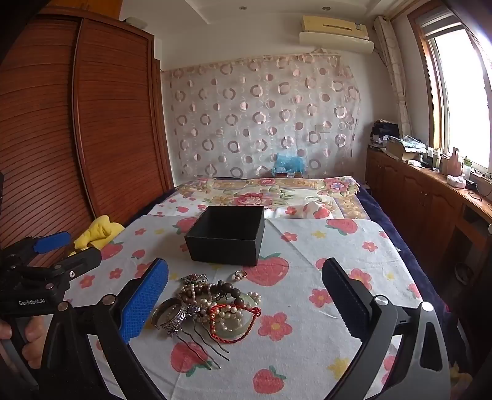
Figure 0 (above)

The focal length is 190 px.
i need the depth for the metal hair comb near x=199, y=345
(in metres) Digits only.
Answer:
0.18
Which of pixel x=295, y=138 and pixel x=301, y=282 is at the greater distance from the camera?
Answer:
pixel x=295, y=138
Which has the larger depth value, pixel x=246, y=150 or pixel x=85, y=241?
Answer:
pixel x=246, y=150
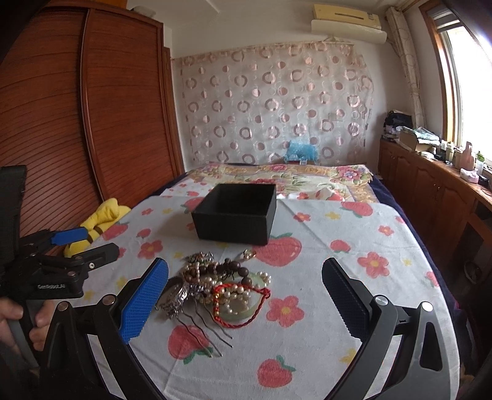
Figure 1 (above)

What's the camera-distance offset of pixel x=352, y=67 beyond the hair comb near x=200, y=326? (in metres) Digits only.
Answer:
1.21
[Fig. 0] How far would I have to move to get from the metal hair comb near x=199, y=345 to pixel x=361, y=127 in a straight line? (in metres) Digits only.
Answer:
2.39
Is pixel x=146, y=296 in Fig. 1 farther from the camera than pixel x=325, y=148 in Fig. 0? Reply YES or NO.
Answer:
NO
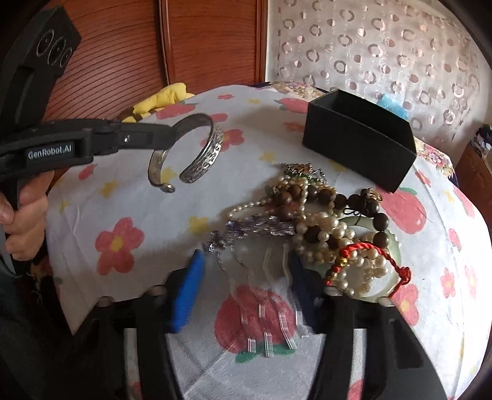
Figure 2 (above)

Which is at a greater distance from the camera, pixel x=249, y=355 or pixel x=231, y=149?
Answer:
pixel x=231, y=149
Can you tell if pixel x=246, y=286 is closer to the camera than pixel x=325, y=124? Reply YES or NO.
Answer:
YES
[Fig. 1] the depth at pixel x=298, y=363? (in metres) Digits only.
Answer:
0.13
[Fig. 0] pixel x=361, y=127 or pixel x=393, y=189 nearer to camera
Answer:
pixel x=393, y=189
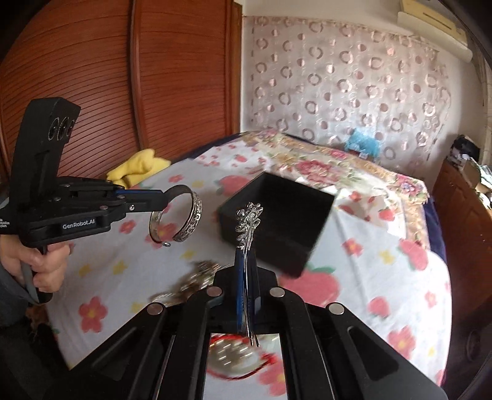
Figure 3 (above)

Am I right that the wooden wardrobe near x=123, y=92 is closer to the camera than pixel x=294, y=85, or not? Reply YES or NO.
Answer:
YES
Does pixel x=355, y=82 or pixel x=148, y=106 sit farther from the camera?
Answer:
pixel x=355, y=82
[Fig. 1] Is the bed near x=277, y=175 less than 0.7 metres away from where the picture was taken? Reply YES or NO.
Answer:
NO
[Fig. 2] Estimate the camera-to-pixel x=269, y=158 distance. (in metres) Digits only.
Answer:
0.20
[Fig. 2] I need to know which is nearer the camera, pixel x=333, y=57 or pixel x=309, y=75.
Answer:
pixel x=333, y=57
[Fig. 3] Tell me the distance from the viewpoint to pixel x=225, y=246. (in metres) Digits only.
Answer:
0.26
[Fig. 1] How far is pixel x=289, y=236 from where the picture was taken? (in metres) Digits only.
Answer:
0.32
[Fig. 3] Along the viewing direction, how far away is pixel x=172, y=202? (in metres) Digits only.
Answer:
0.34
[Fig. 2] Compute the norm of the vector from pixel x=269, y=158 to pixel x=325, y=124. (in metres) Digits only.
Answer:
0.07
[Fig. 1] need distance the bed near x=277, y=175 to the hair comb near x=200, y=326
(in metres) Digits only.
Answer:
1.27
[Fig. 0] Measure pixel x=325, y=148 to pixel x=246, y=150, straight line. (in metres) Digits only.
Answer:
0.93
